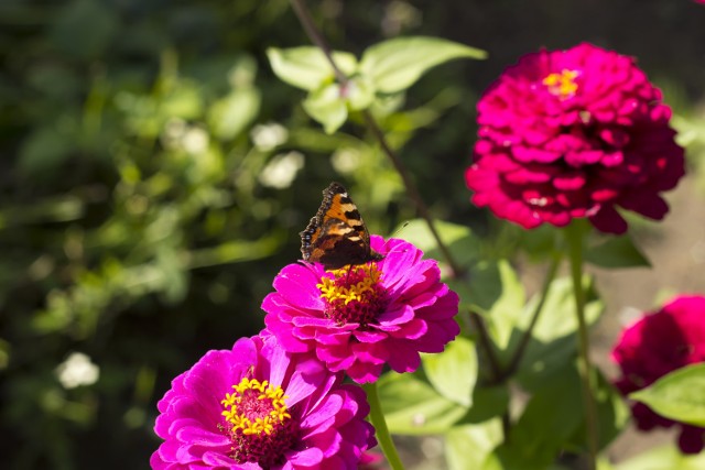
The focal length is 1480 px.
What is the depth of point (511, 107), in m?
0.47
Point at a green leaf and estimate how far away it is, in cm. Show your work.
Position in the image: (409, 59)
Edges: (361, 70), (483, 51)
Size in the image = sqrt((483 - 361)^2 + (70 - 51)^2) = 123 px
Actual size ≈ 4.4 cm
Distance = focal length * actual size / size in the image = 1480 * 4.4 / 123 = 52.9 cm
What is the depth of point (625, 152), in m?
0.46
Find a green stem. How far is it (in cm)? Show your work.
Position in the image: (533, 318)
Edges: (506, 379), (560, 254)
Size in the image = sqrt((560 - 506)^2 + (379 - 254)^2) = 136 px
Actual size ≈ 4.9 cm
Distance = focal length * actual size / size in the image = 1480 * 4.9 / 136 = 53.3 cm
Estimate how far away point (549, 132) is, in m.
0.46
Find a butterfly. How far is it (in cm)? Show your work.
Position in the image: (337, 232)
Edges: (331, 183), (342, 266)
Size in the image = sqrt((342 - 331)^2 + (266 - 183)^2) = 84 px
Actual size ≈ 2.3 cm
Distance = focal length * actual size / size in the image = 1480 * 2.3 / 84 = 40.5 cm
